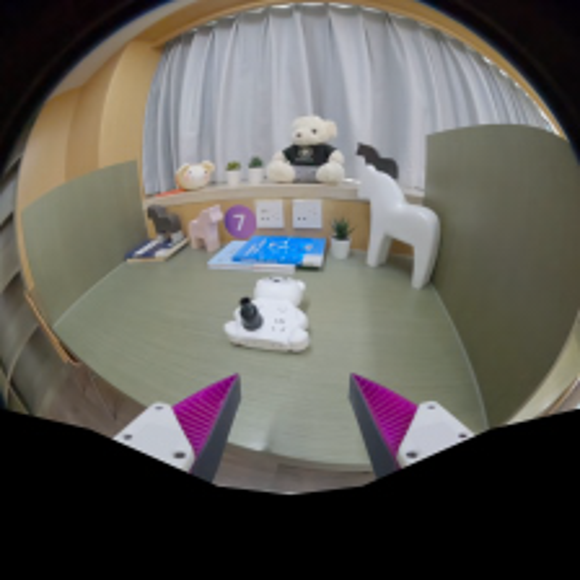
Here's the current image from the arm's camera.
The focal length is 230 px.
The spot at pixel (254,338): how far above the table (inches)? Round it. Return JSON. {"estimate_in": 1}
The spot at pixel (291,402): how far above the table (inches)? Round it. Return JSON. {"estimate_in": 0}
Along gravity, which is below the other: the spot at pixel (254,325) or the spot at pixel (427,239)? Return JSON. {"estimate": "spot at pixel (254,325)"}
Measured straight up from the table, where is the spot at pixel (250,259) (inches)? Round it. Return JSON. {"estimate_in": 1}
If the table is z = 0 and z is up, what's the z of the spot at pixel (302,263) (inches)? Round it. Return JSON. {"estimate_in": 1}
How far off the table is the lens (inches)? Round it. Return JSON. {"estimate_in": 10}
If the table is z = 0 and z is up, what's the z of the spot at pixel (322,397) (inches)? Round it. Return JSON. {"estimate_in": 0}
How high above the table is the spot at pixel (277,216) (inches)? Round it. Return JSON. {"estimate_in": 4}
